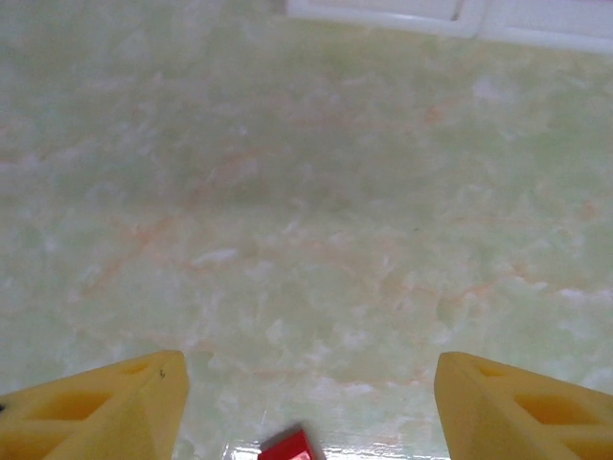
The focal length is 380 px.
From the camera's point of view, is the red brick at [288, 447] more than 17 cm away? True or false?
True.
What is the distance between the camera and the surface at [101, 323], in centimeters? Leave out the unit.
24.0
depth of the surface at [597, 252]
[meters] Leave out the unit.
0.249
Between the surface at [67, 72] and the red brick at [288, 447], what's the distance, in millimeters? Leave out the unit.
288
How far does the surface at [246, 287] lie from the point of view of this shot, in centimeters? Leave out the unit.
24.4
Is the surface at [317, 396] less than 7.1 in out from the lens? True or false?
False.
